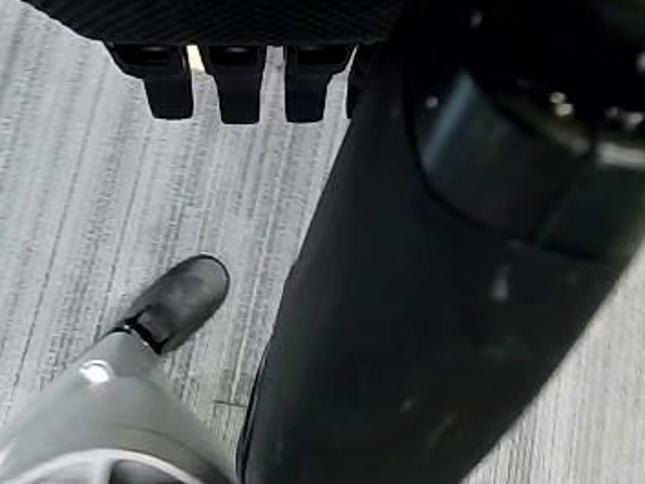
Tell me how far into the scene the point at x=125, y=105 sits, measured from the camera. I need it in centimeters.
60.6 cm.
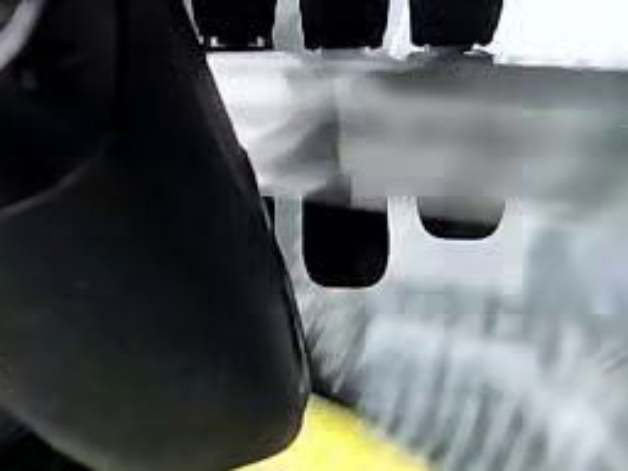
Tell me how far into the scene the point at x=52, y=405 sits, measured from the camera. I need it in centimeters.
8.0 cm.
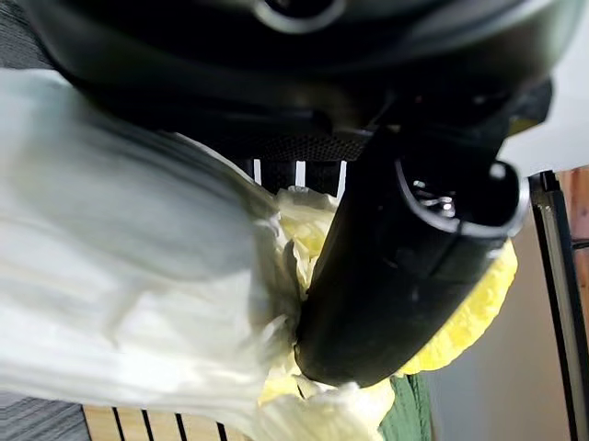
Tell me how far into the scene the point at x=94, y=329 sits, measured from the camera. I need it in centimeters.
7.0 cm.
